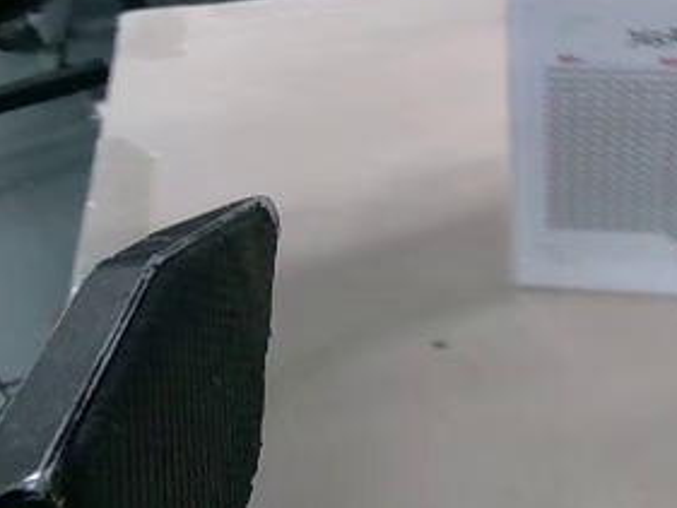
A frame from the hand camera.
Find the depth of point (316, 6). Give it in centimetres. 66.4 cm
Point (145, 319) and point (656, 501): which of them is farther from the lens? point (656, 501)
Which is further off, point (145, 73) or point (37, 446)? point (145, 73)
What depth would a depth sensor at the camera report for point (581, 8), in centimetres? 34.8 cm
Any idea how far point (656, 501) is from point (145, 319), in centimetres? 30.0 cm
